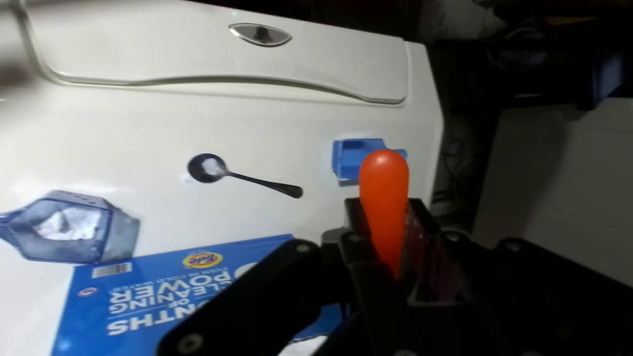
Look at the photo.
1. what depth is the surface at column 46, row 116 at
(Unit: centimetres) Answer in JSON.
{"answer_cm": 40.2}
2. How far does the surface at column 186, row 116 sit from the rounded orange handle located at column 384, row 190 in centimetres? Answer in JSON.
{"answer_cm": 38.1}
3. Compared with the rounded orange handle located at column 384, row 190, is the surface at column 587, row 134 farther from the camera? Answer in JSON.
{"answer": true}
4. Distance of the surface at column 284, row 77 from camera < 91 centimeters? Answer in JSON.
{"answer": true}
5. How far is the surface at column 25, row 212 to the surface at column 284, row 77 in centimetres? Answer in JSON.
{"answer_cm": 34.6}
